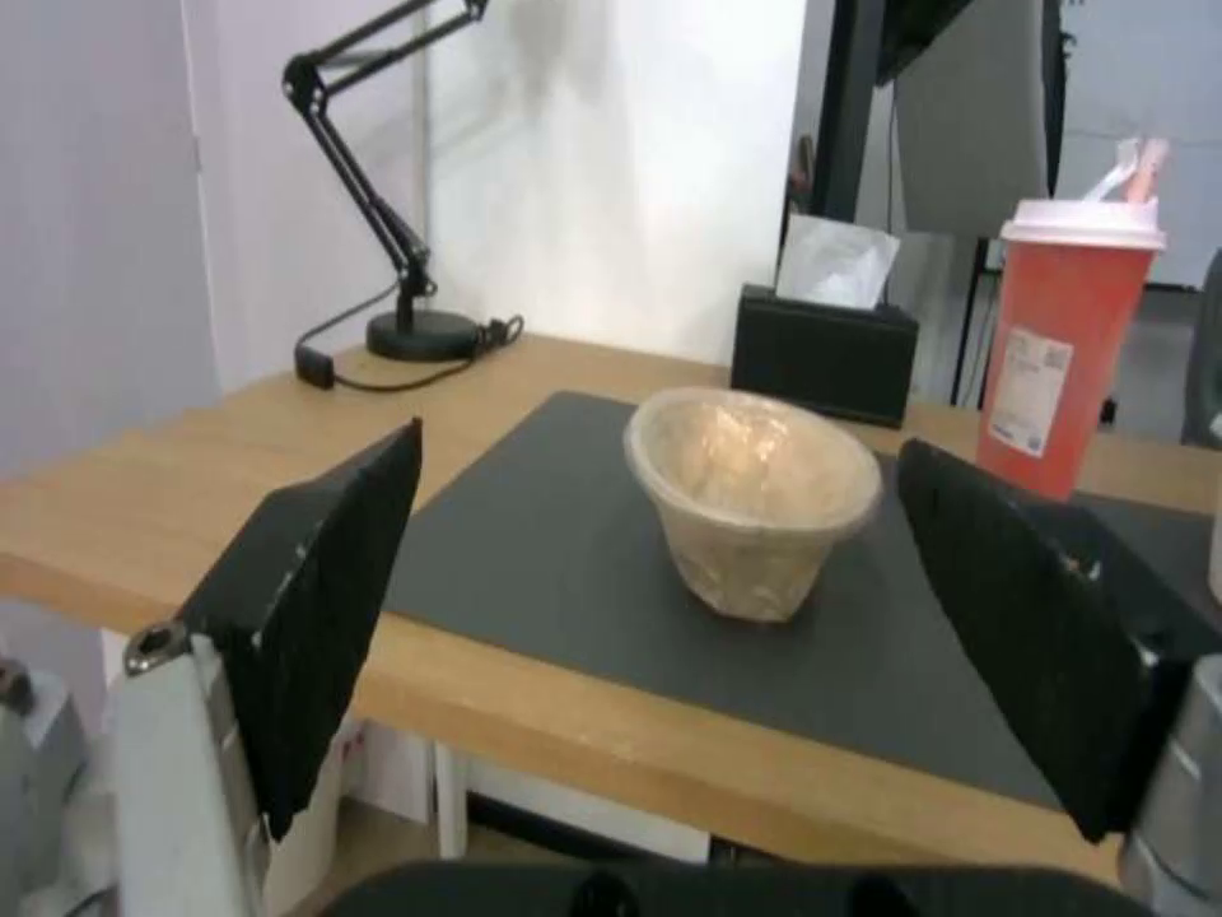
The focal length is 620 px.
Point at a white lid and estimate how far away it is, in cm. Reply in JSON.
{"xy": [1083, 224], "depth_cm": 37.0}
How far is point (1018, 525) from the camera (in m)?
0.09
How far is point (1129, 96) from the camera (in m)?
2.16
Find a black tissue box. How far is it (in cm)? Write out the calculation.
Pixel: (825, 334)
Endpoints: (735, 341), (910, 369)
Size in pixels = √((910 − 735)² + (369 − 341)²) = 177 px
Real size ≈ 19.3 cm
Depth = focal length × real size / size in pixels = 620 × 19.3 / 177 = 67.6 cm
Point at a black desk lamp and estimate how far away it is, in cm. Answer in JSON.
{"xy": [423, 336], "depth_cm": 76.1}
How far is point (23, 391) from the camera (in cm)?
76.3
